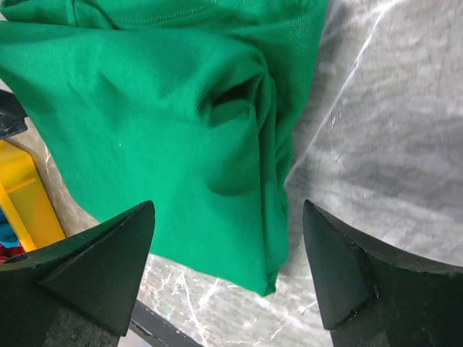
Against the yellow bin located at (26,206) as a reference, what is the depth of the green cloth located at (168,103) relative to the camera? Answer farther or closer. closer
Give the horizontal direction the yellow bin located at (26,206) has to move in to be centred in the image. right
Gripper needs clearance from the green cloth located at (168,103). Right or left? right
